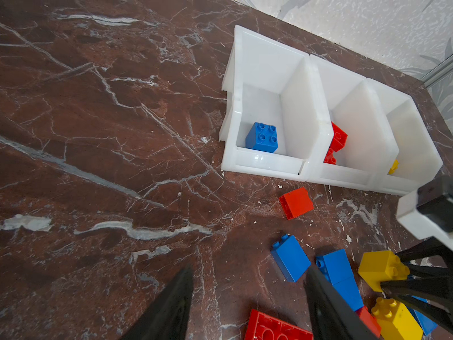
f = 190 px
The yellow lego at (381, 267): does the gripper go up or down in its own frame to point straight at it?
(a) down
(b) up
(a) down

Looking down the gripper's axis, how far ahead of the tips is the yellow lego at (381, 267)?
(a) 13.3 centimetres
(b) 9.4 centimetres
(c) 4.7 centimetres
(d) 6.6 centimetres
(b) 9.4 centimetres

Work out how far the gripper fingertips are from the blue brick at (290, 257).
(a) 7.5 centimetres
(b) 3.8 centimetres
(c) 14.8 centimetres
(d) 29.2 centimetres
(c) 14.8 centimetres

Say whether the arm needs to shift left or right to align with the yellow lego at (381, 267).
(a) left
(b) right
(b) right

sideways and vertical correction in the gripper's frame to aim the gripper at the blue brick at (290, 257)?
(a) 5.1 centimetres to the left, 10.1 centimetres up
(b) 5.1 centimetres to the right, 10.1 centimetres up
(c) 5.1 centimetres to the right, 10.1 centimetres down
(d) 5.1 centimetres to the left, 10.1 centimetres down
(c) 5.1 centimetres to the right, 10.1 centimetres down

